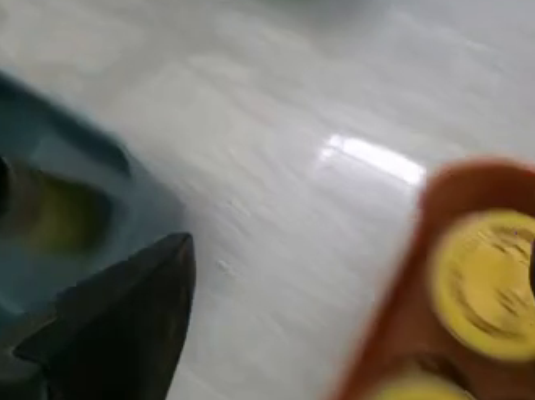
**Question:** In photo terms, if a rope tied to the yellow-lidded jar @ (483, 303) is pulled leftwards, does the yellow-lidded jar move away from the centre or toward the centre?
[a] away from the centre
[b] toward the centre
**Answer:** [b] toward the centre

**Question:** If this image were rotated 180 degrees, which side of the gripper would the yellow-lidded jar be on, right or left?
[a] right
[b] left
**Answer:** [b] left

